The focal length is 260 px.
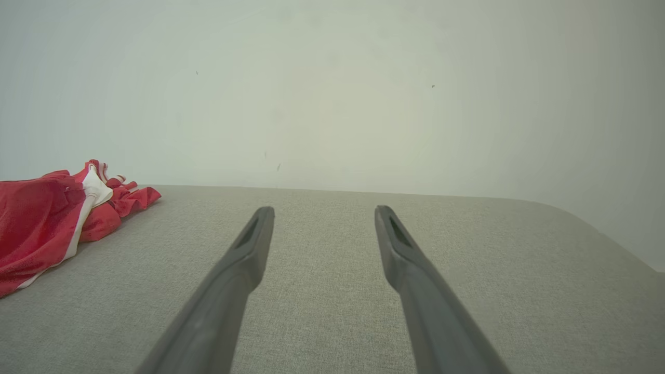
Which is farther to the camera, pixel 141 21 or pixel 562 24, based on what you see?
pixel 141 21

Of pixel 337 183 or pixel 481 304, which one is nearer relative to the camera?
pixel 481 304

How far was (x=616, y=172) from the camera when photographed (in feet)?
1.824

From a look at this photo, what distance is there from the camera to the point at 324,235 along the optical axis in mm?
381

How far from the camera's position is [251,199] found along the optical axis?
52.7 centimetres

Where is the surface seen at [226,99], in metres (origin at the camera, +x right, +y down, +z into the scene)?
(-0.268, -0.267, 0.637)

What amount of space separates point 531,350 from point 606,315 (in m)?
0.104

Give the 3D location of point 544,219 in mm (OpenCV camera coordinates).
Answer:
(346, 21, 413)

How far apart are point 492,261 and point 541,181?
1.392 ft

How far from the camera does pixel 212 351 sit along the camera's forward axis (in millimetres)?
60

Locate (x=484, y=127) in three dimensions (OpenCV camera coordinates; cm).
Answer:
(34.2, -17.9, 57.3)

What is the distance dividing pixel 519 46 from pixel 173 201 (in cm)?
78.8

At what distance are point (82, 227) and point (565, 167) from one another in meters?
0.930

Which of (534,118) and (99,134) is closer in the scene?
(534,118)

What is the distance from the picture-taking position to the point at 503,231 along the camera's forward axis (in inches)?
14.76

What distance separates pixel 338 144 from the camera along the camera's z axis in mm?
639

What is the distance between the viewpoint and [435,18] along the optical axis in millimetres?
514

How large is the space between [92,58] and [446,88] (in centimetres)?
89.6

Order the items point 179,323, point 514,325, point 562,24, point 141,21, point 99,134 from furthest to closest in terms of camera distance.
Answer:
point 99,134 → point 141,21 → point 562,24 → point 514,325 → point 179,323

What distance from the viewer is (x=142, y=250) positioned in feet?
1.190

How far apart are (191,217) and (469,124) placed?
612 mm

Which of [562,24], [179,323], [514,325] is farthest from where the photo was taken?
[562,24]

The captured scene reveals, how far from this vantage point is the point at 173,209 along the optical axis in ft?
1.639
